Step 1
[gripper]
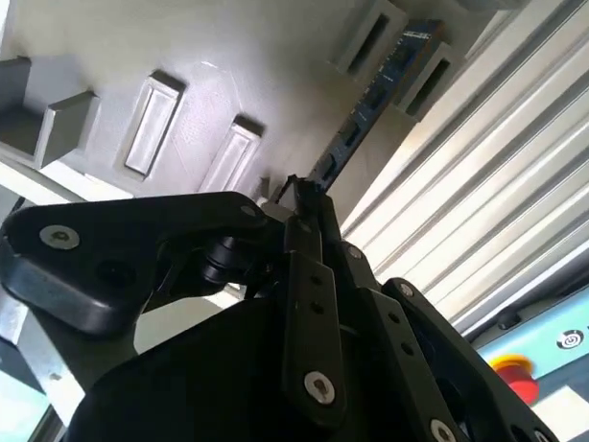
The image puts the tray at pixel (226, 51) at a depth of 7.5 in.
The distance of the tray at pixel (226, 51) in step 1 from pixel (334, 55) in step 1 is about 2.2 in.
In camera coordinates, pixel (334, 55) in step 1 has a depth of 7.7 in.
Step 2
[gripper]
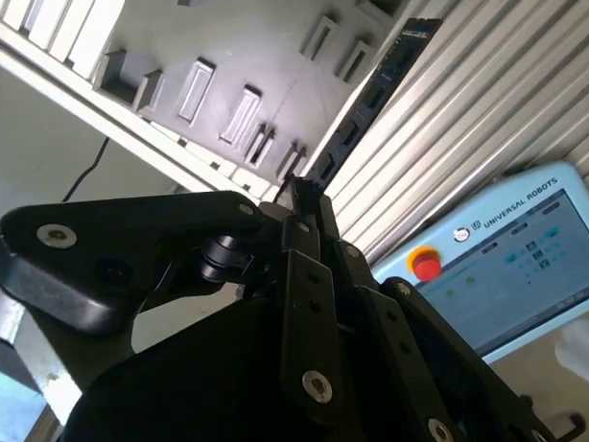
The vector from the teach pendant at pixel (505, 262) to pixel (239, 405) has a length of 17.3 in.
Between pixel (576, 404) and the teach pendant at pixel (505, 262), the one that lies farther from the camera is pixel (576, 404).
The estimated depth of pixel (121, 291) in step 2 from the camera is 2.7 in.
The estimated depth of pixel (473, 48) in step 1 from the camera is 7.9 in.
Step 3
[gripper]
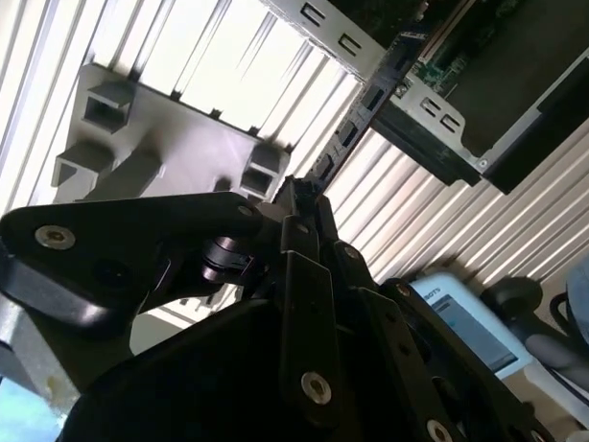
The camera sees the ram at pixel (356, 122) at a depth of 5.7 in.
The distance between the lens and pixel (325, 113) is 14.4 in.
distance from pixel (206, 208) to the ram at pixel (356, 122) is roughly 2.8 in
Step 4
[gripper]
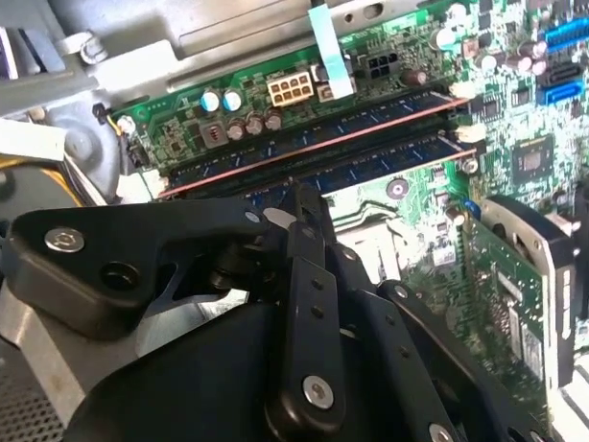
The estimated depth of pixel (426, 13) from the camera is 6.6 in.
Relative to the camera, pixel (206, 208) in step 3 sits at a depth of 4.0 in.
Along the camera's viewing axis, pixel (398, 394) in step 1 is 2.7 in out.
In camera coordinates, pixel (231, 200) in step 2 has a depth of 4.4 in.
